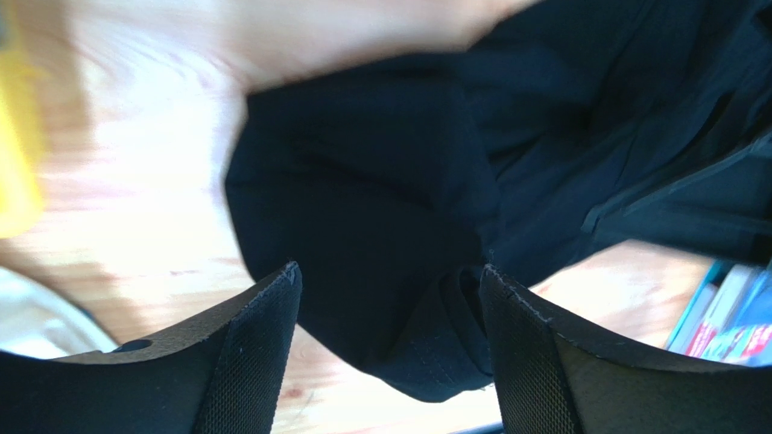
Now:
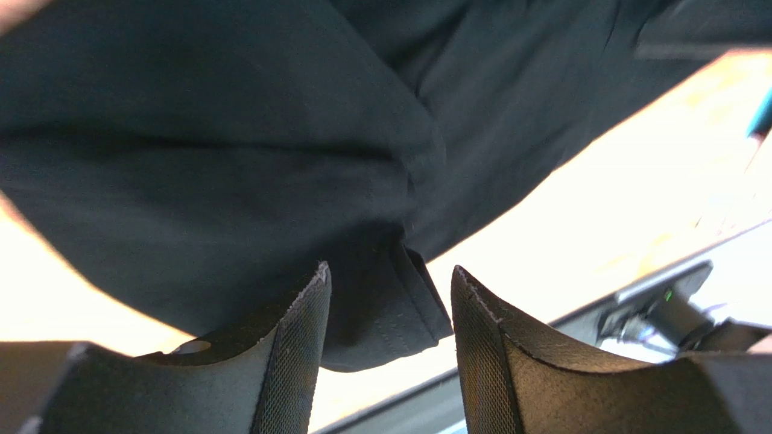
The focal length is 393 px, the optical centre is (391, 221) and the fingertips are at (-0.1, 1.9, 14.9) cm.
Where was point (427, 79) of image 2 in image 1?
[505, 173]
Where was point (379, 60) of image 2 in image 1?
[484, 153]
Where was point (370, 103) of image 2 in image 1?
[465, 178]
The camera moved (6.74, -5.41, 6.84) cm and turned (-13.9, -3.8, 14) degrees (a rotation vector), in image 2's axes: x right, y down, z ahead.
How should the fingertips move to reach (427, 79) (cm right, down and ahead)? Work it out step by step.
In image 1: (505, 173)
Lens distortion: small
Corrected for the turn = (505, 173) rotated by (13.9, 3.8, -14) degrees = (514, 37)
Parallax in x = 514 − 427 = 87 px
Pixels from centre = 514 − 391 = 123 px
Depth = (focal length × move right − pixels from centre × move ahead) ÷ parallax = (393 × 6.74 − 123 × 6.84) ÷ 87 = (2648.82 − 841.32) ÷ 87 = 1807.5 ÷ 87 = 20.8 cm
Right of the camera = (x − centre x) × depth ÷ focal length = (427 − 391) × 20.8 ÷ 393 = 1.9 cm
Down from the camera = (y − centre y) × depth ÷ focal length = (79 − 221) × 20.8 ÷ 393 = -7.5 cm
From the fingertips = (right, down, depth) − fingertips = (1.9, -7.5, 20.8) − (-0.1, 1.9, 14.9) = (2.0, -9.4, 5.9) cm
If I closed now, would that point be between the fingertips? no
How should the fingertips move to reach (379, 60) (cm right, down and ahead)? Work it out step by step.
In image 1: (484, 153)
Lens distortion: small
Corrected for the turn = (484, 153) rotated by (13.9, 3.8, -14) degrees = (487, 20)
Parallax in x = 487 − 379 = 108 px
Pixels from centre = 487 − 391 = 96 px
Depth = (focal length × move right − pixels from centre × move ahead) ÷ parallax = (393 × 6.74 − 96 × 6.84) ÷ 108 = (2648.82 − 656.64) ÷ 108 = 1992.18 ÷ 108 = 18.4 cm
Right of the camera = (x − centre x) × depth ÷ focal length = (379 − 391) × 18.4 ÷ 393 = -0.6 cm
Down from the camera = (y − centre y) × depth ÷ focal length = (60 − 221) × 18.4 ÷ 393 = -7.5 cm
From the fingertips = (right, down, depth) − fingertips = (-0.6, -7.5, 18.4) − (-0.1, 1.9, 14.9) = (-0.5, -9.4, 3.5) cm
If I closed now, would that point be between the fingertips? no
